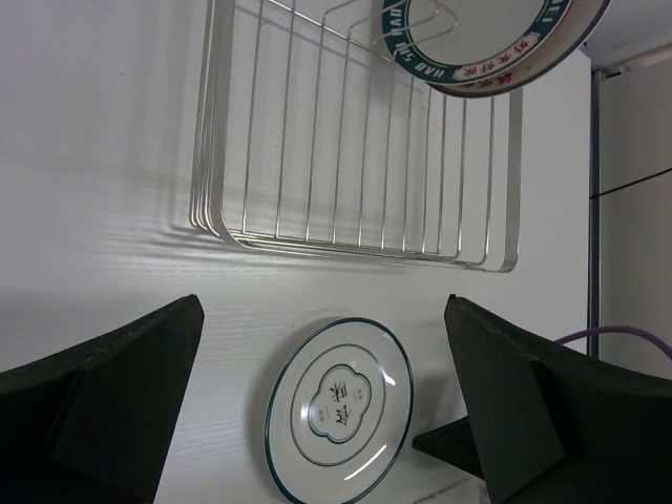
Query: Depth of the point at 483,42 from the viewer? Answer in a sentence.
Result: From the viewpoint of this photo, the point at 483,42 is 38.3 cm away.
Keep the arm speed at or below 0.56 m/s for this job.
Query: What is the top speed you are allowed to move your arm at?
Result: 0.56 m/s
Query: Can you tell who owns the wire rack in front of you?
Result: No, the photo doesn't show who owns the rack.
Query: how far is it the rack at 347,147 to the white plate at 338,407
Answer in a sentence.
Result: The Euclidean distance from the rack at 347,147 to the white plate at 338,407 measures 25.5 cm.
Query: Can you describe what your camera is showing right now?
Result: A metal wire rack stands on a white surface, with patterned dishware at the top, a green-rimmed white plate below, and black gripper fingers at the lower edges.
Query: At what distance from the camera does the white plate at 338,407 appear? Answer in a sentence.
Result: The depth at the white plate at 338,407 is 39.7 cm.
Query: Which is the closer of the two, the spot at pixel 376,419 or the spot at pixel 293,318? Answer in a sentence.
Result: Of the spot at pixel 376,419 and the spot at pixel 293,318, the lower depth value goes to the spot at pixel 293,318.
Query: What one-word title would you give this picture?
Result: Dishware
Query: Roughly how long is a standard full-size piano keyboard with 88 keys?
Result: It is about 1.2 metres long.
